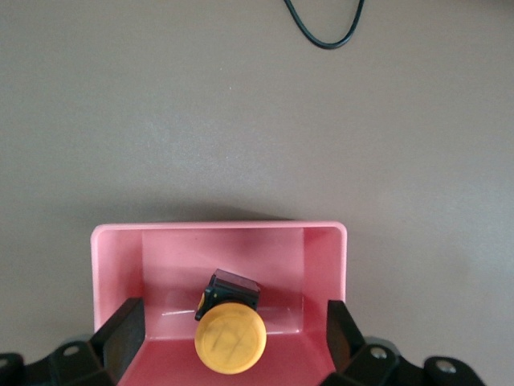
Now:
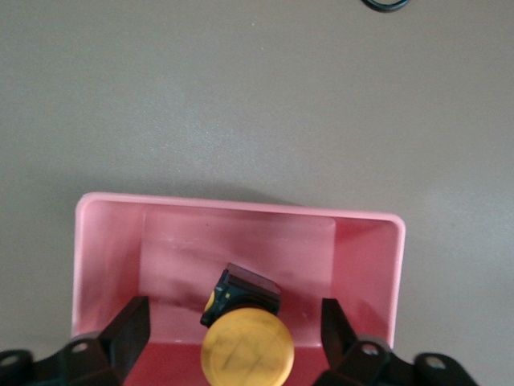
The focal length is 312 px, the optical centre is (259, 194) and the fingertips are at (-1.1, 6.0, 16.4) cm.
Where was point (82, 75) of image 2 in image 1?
[82, 123]
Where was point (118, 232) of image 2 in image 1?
[124, 252]
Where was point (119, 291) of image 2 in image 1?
[128, 295]
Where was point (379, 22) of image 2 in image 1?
[325, 58]
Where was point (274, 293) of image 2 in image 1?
[254, 291]
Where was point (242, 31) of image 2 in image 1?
[212, 75]
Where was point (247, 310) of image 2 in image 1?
[228, 304]
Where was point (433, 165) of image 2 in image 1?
[382, 172]
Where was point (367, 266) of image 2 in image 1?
[325, 263]
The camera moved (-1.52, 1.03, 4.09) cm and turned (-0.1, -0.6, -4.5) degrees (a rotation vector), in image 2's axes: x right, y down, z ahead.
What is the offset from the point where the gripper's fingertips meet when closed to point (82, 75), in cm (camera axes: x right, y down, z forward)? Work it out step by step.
Match in image 1: (82, 123)
Lens distortion: small
Corrected for the turn = (82, 123) rotated by (0.1, 0.6, 4.5) degrees = (92, 109)
Disparity in y = 109 − 75 = 34 px
Pixels from centre = 109 − 194 = -85 px
Depth = (focal length × move down − pixels from centre × move ahead) / disparity = (312 × 1.03 − (-85) × 4.09) / 34 = (321.36 − (-347.65)) / 34 = 669.01 / 34 = 19.7 cm
Right of the camera ≈ -11.3 cm
Down from the camera ≈ -7.6 cm
From the fingertips = (right, down, depth) − fingertips = (-11.3, -7.6, 19.7) − (-1.1, 6.0, 16.4) = (-10.2, -13.6, 3.3) cm
Between the fingers? no
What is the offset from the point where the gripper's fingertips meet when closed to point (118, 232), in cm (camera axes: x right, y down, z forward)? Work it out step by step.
Match in image 1: (124, 252)
Lens distortion: small
Corrected for the turn = (124, 252) rotated by (0.1, 0.6, 4.5) degrees = (124, 241)
Disparity in y = 241 − 232 = 9 px, too small to triangulate
Depth by eye ≈ 16.2 cm
Right of the camera = (x − centre x) × depth / focal length = (118 − 259) × 16.2 / 312 = -7.3 cm
Down from the camera = (y − centre y) × depth / focal length = (232 − 194) × 16.2 / 312 = 2.0 cm
From the fingertips = (right, down, depth) − fingertips = (-7.3, 2.0, 16.2) − (-1.1, 6.0, 16.4) = (-6.2, -4.0, -0.2) cm
Between the fingers? no
